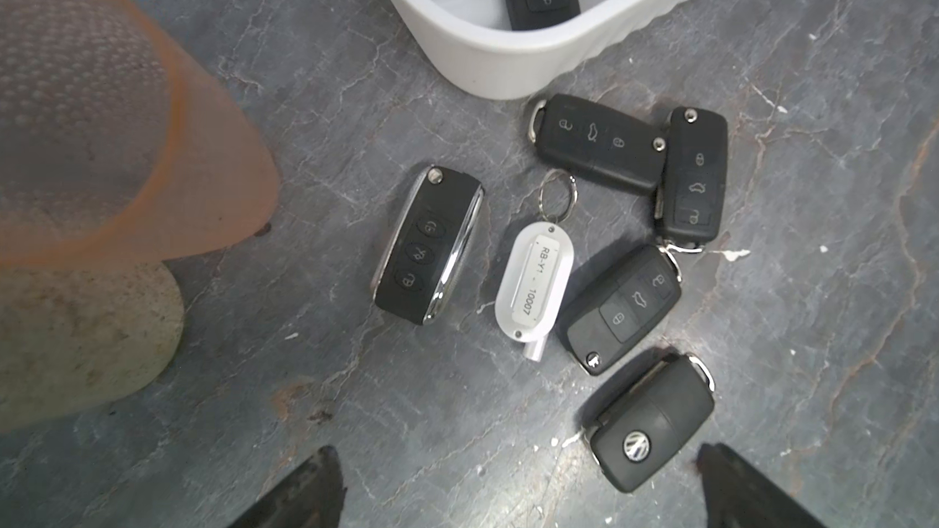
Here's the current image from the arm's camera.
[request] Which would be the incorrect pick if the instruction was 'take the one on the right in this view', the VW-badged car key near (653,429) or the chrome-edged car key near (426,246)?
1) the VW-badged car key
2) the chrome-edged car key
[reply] 2
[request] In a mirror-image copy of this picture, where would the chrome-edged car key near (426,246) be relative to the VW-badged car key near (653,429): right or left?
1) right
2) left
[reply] 1
